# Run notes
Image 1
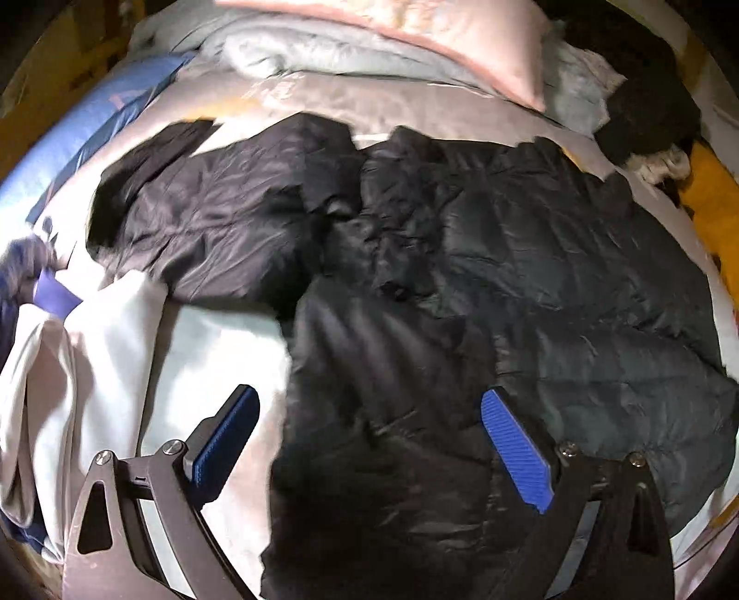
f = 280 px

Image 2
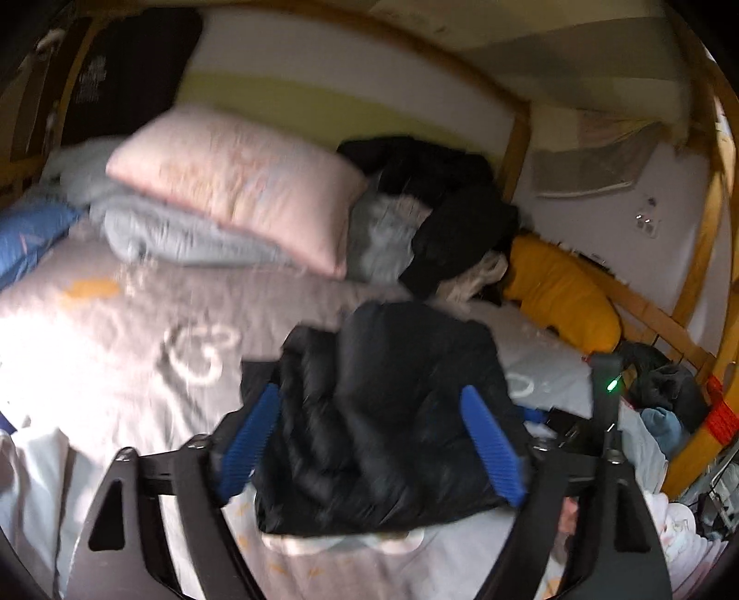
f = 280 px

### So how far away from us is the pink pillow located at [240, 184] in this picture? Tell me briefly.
Approximately 21.5 in.

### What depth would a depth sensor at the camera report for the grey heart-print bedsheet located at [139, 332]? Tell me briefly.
Roughly 13.5 in from the viewpoint.

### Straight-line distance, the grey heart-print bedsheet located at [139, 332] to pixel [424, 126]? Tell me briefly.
Around 46.0 in.

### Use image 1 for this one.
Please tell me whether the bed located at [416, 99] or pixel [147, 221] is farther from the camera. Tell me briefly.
Farther: the bed located at [416, 99]

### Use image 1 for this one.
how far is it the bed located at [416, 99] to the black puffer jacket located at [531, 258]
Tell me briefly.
Roughly 13.1 in.

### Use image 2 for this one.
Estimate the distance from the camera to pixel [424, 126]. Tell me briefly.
Close to 38.5 in.

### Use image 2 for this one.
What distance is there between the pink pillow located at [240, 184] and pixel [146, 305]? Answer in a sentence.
I get 12.9 in.

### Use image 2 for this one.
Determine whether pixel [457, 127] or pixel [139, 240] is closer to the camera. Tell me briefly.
Pixel [139, 240].

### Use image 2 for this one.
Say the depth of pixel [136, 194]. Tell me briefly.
Roughly 19.3 in.

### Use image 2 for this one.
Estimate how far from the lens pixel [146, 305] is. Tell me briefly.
15.8 in or so.

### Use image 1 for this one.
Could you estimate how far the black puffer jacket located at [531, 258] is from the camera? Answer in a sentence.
I'd estimate 7.3 in.

